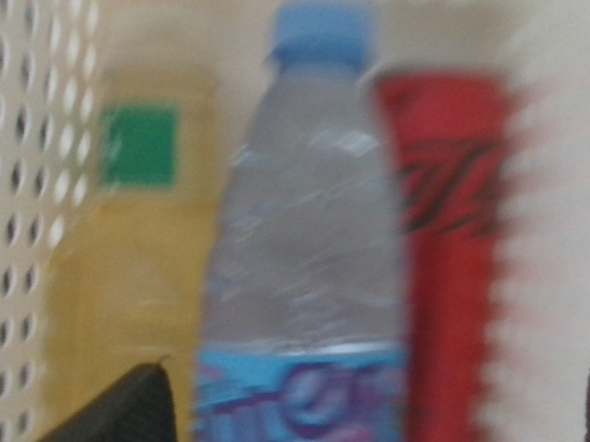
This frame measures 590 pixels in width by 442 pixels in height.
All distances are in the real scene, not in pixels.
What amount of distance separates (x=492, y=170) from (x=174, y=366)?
13.3 centimetres

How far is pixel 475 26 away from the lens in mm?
288

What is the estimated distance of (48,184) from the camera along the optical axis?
23.6cm

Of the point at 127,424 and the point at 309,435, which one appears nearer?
the point at 127,424

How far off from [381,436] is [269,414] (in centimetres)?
3.3

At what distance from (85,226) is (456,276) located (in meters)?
0.13

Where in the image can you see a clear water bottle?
(305, 250)

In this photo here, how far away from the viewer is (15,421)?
8.99 inches

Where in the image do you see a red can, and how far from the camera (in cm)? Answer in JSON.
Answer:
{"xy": [447, 265], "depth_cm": 23.6}

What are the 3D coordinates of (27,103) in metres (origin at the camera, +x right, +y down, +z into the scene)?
(-0.081, -0.036, 0.217)

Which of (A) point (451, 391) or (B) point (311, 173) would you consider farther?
(A) point (451, 391)

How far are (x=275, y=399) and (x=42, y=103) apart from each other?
0.12 metres

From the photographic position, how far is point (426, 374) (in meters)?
0.24

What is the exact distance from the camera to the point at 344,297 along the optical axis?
0.641 feet

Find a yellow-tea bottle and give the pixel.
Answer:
(142, 235)

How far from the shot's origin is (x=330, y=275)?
0.20m

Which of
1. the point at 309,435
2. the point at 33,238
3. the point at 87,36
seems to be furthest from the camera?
the point at 87,36

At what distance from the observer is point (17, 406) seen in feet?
0.74

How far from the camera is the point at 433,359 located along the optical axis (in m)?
0.24

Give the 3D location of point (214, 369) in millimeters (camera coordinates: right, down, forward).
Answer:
(-23, 43, 196)
